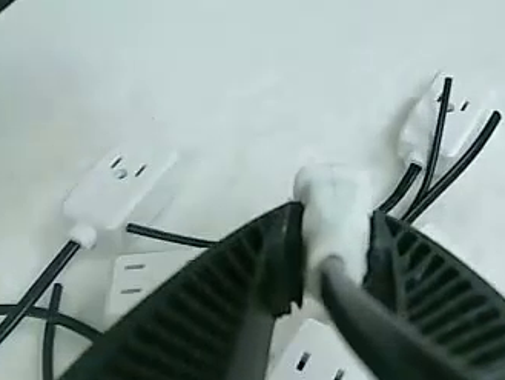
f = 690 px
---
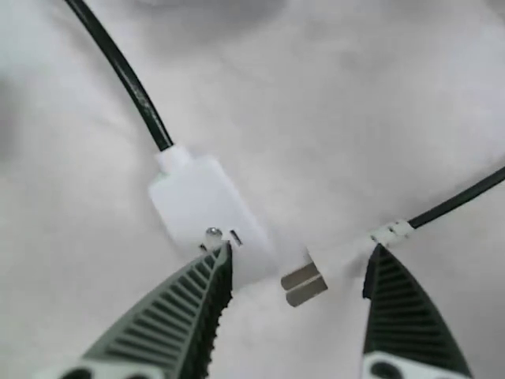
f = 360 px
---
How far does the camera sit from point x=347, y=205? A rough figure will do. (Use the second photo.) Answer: 0.14 m
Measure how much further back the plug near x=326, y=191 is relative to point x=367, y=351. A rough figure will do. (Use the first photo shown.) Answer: 0.04 m
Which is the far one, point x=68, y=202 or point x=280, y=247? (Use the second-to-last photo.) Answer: point x=68, y=202
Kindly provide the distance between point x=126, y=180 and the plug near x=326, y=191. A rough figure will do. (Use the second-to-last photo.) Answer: 0.19 m
